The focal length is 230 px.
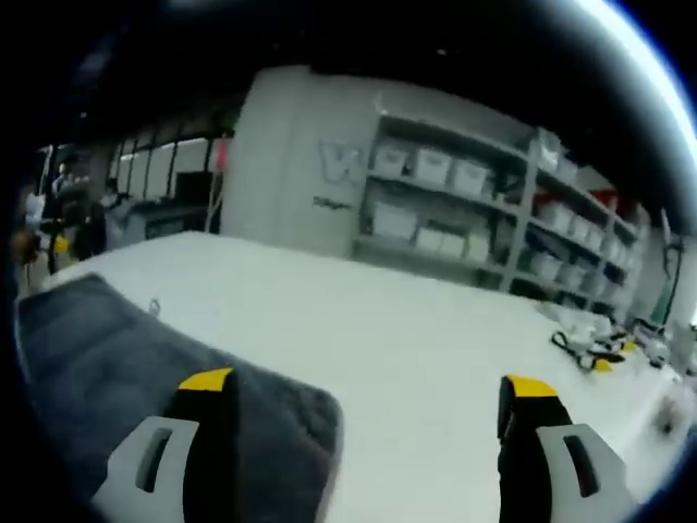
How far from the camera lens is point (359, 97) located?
2.138 meters

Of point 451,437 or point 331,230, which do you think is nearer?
point 451,437

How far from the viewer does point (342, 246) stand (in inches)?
100.32

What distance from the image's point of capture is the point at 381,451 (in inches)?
7.14

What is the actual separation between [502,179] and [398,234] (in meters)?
1.454

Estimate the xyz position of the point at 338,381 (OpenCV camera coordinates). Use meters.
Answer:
(-0.033, 0.145, 0.277)

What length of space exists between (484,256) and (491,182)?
0.892 m

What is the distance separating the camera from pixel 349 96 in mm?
2136

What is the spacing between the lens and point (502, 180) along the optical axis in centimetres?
214.9

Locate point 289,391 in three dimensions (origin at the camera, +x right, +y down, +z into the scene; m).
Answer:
(-0.089, 0.145, 0.240)

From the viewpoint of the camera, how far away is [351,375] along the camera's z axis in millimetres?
293

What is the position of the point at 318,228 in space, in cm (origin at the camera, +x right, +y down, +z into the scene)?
(-49.7, -48.0, 252.0)

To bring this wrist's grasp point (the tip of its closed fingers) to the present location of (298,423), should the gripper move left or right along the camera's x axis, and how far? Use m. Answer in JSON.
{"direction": "left", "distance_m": 0.079}

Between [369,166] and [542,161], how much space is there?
1.717 meters

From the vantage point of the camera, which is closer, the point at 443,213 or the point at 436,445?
the point at 436,445

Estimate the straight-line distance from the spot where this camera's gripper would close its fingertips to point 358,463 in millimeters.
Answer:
135

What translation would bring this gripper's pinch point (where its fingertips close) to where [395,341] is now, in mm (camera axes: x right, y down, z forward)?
(47, 70, 269)

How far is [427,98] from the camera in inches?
81.48

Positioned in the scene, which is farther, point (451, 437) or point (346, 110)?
point (346, 110)

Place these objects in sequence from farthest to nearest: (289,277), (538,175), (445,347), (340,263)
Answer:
(538,175) > (340,263) > (289,277) > (445,347)

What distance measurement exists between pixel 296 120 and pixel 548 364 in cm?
295.6

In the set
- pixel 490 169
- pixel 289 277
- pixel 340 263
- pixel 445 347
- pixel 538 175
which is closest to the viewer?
pixel 445 347

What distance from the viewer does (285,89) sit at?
2.026 m

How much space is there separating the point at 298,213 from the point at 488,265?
2053mm

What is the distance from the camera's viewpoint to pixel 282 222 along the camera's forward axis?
2.485 meters

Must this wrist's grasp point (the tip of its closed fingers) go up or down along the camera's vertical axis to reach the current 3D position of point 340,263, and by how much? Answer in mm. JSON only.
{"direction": "up", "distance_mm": 84}

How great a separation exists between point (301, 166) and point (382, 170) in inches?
41.19
